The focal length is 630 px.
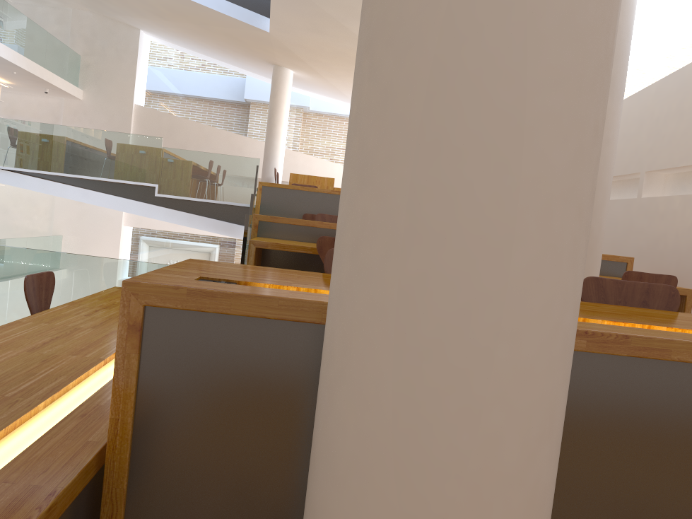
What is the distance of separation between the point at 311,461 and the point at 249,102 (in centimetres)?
1453

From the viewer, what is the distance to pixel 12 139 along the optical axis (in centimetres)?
1005

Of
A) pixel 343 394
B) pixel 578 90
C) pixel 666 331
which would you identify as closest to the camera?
pixel 578 90

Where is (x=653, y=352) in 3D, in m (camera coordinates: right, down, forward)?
(0.68, 0.21, 1.39)

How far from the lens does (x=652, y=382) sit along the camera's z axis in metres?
1.41

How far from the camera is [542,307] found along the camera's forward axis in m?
0.93

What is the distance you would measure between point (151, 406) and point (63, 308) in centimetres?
187

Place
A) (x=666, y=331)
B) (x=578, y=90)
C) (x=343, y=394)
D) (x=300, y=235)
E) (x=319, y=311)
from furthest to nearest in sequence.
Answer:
(x=300, y=235) → (x=666, y=331) → (x=319, y=311) → (x=343, y=394) → (x=578, y=90)

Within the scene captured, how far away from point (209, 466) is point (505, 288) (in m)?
0.81

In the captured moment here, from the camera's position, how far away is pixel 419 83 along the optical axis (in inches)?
36.0

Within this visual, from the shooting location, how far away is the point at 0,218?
14434 millimetres

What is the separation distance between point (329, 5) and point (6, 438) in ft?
24.4

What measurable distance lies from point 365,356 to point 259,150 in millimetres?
14166

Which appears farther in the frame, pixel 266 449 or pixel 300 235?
pixel 300 235

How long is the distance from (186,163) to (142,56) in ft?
19.2

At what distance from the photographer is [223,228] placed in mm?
10369

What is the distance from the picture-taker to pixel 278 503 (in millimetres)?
1371

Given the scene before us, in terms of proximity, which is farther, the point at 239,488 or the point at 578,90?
the point at 239,488

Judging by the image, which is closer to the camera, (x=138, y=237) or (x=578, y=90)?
(x=578, y=90)

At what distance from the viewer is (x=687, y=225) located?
17.9 ft

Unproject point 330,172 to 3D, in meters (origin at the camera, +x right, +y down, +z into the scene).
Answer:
(-0.37, -2.05, 14.85)

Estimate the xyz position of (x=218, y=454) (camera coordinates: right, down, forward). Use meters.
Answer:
(-0.28, 0.42, 1.36)

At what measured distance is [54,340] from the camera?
2310mm
